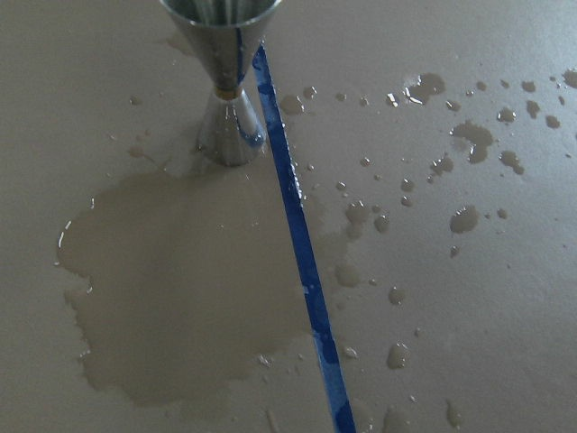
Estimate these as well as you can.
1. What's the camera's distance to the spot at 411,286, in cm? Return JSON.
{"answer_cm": 24.3}
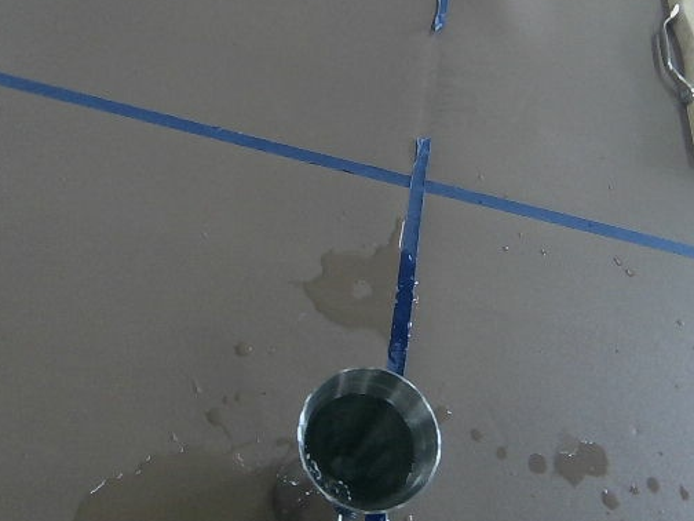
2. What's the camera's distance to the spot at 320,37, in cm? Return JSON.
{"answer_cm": 47.1}
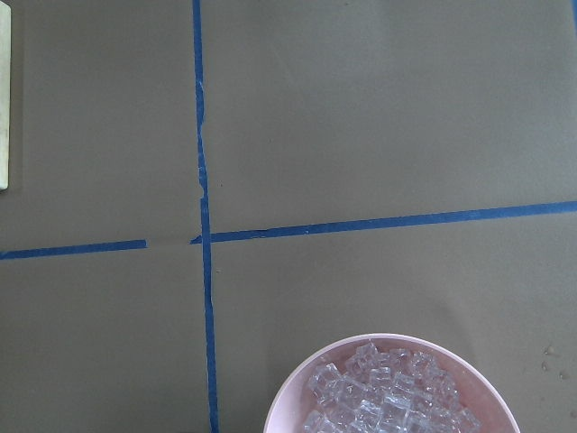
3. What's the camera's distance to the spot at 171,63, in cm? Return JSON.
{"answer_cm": 49.4}
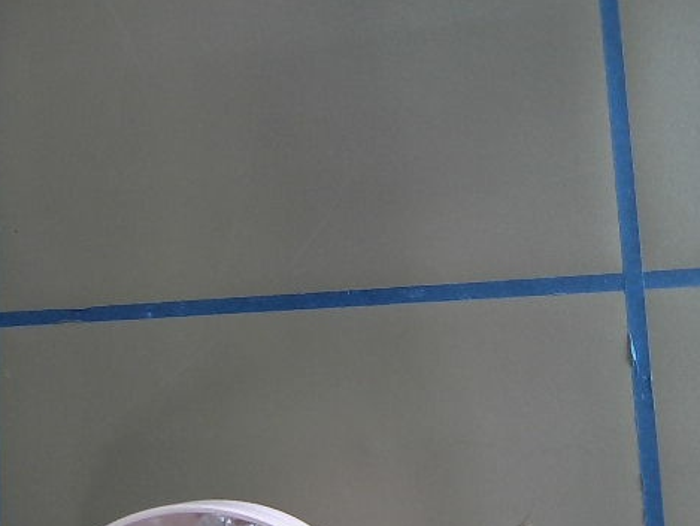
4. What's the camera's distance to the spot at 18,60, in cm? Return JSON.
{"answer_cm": 46.1}
